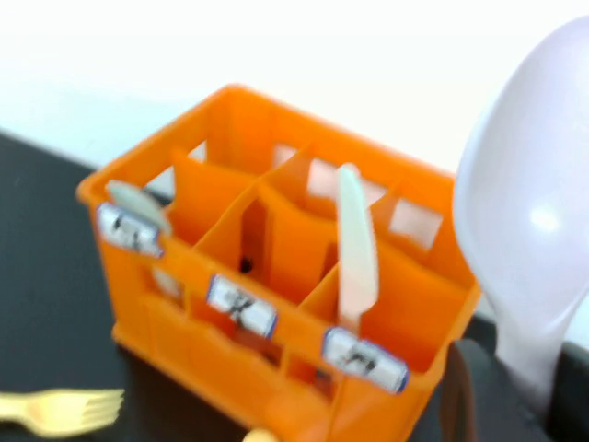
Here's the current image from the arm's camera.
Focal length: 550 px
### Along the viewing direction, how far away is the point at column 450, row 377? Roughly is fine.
11 centimetres

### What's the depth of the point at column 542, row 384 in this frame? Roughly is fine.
11 centimetres

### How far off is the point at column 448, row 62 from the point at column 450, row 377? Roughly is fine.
28 centimetres

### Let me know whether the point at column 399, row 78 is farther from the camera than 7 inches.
yep

